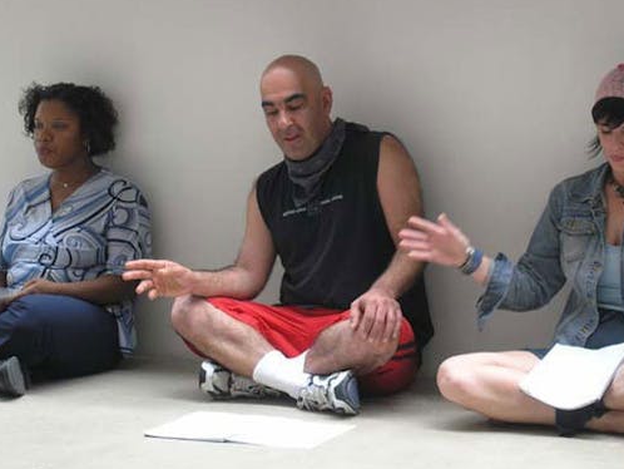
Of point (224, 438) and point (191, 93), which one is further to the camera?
point (191, 93)

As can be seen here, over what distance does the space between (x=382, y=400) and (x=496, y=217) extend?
0.76 metres

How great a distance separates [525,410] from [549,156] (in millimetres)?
1029

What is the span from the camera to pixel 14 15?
5.82 meters

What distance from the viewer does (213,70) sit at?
214 inches

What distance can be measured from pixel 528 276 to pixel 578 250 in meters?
0.18

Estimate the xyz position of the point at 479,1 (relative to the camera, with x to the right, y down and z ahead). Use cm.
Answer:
(56, -78, 485)

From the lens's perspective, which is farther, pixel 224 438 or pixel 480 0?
pixel 480 0

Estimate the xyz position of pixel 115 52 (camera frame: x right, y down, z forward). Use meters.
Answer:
(-0.76, -0.71, 5.64)

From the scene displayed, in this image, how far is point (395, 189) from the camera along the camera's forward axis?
477cm

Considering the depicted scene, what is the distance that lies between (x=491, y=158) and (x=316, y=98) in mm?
632

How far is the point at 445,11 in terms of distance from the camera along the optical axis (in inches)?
194

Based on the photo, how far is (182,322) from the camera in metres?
4.72

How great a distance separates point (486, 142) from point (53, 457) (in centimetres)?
185

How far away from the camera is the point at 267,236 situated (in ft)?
16.6

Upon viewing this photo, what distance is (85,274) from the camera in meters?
5.35

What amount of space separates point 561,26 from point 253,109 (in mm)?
1234

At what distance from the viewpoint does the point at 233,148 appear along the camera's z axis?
17.8ft

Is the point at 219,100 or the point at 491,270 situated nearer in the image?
the point at 491,270

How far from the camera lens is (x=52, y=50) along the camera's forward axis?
18.9ft

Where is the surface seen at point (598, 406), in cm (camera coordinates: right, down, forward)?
(81, 48, 404)
